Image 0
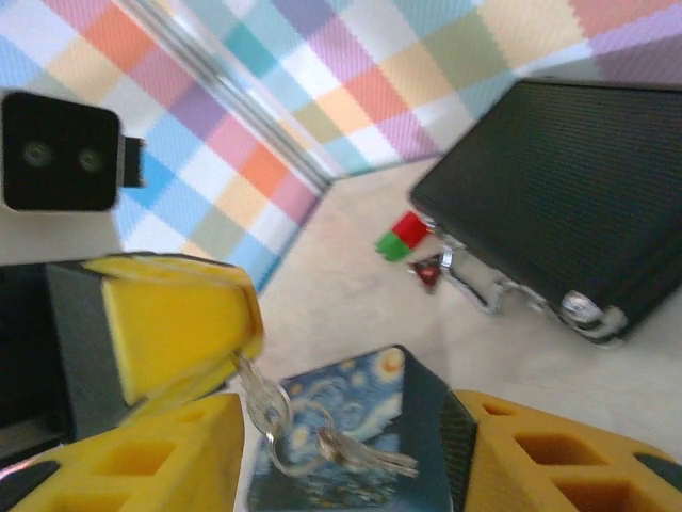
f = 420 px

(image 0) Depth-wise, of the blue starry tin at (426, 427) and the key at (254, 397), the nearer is the key.
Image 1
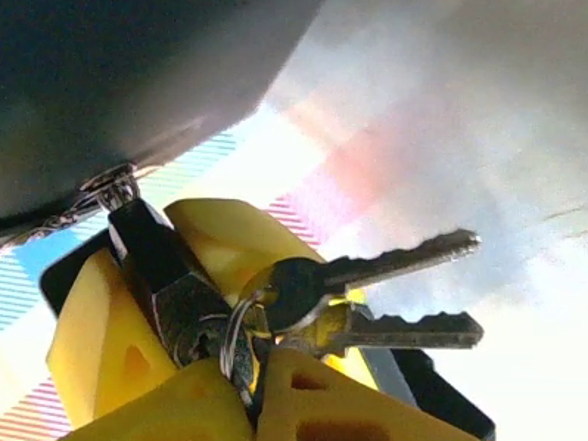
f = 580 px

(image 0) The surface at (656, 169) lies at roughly 0.302m from the camera.
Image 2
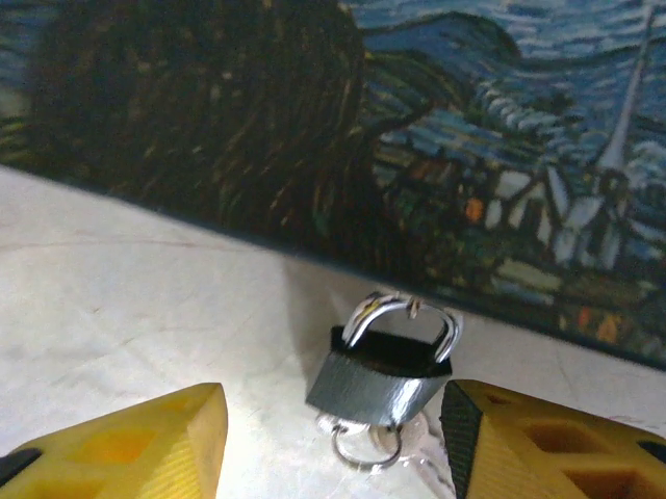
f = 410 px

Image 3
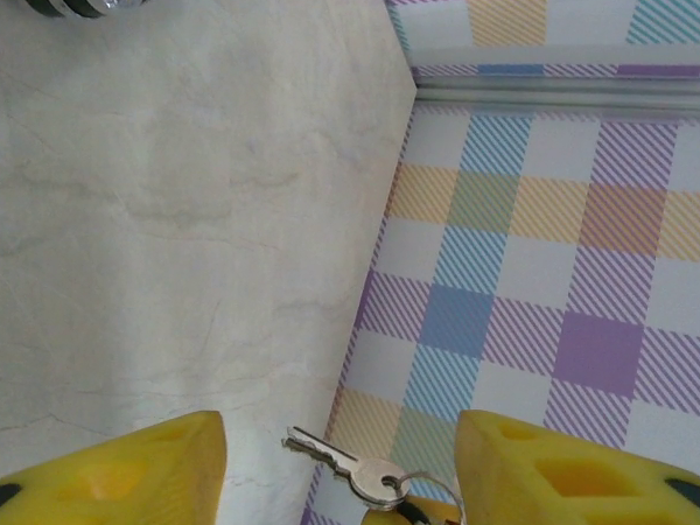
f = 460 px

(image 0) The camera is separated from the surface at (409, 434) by 0.311m.
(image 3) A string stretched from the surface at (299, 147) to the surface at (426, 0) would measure 0.286m.
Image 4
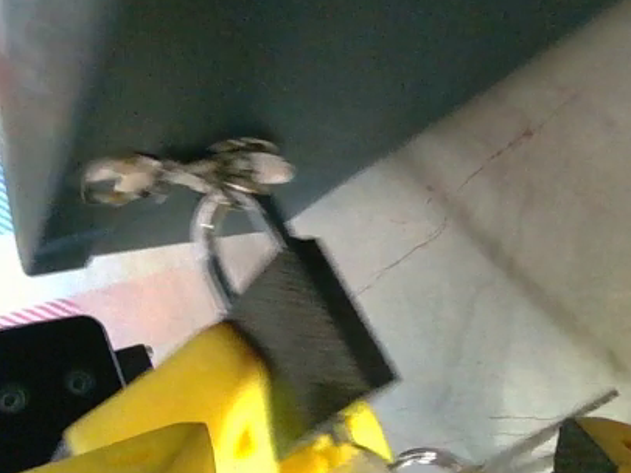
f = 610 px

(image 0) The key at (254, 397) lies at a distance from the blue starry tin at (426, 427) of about 0.252m.
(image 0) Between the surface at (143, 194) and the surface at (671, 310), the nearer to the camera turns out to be the surface at (671, 310).
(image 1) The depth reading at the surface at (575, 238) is 0.107m.
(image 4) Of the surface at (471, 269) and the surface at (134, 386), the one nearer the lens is the surface at (134, 386).
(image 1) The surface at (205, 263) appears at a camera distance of 0.097m.
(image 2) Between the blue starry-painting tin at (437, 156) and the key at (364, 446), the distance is 0.107m.
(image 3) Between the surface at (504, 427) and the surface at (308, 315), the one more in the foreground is the surface at (504, 427).
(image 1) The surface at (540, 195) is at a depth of 0.106m.
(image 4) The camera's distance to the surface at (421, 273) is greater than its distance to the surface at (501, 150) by 0.033m.
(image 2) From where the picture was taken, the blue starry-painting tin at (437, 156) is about 0.055m away.
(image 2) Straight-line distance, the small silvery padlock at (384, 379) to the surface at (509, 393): 0.029m.
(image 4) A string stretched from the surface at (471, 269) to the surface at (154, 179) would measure 0.078m.
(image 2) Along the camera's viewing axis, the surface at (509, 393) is 0.080m out.
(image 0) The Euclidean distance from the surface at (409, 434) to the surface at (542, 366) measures 0.127m.
